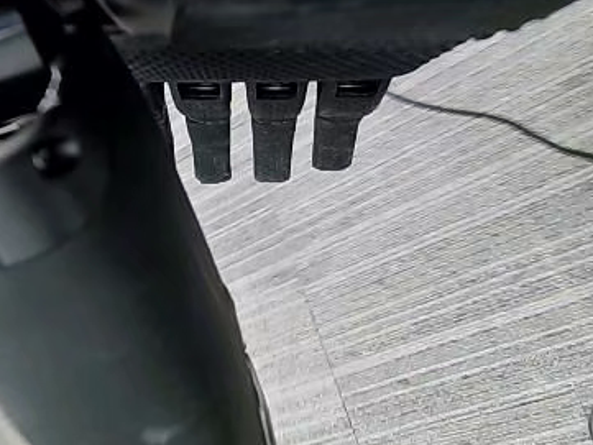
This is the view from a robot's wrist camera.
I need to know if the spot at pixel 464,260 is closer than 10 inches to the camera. no
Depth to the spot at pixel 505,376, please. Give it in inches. about 23.2 inches
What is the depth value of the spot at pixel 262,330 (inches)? about 28.3 inches
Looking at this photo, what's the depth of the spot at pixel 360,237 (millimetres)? about 685 millimetres
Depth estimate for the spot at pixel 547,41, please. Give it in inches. about 25.1 inches
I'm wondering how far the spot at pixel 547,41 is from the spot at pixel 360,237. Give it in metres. about 0.327 metres
